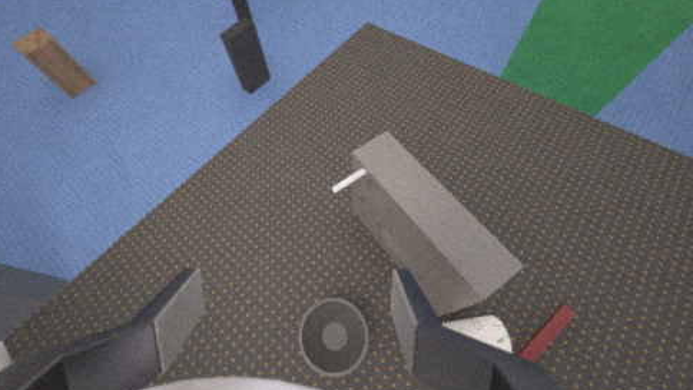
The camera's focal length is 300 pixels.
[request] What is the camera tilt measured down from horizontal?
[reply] 64°
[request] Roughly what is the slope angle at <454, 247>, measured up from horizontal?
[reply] 0°
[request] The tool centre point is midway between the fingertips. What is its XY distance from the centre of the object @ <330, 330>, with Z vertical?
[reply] 0.3 in
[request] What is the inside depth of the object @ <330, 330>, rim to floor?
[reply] 1.6 in
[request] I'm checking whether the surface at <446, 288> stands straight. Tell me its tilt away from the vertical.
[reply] 0°
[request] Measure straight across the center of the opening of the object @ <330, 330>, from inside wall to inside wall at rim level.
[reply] 3.4 in
